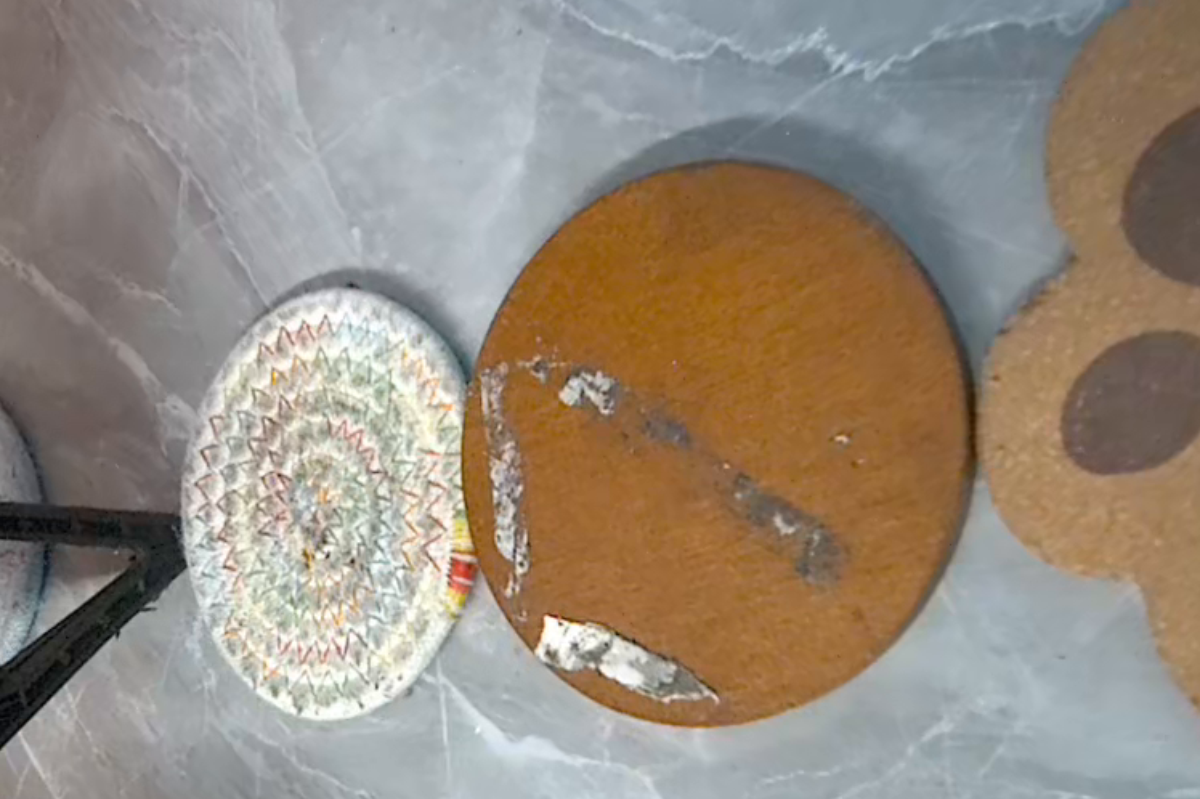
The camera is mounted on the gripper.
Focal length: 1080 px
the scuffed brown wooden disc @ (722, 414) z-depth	8.6 inches
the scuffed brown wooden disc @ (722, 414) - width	4.2 inches
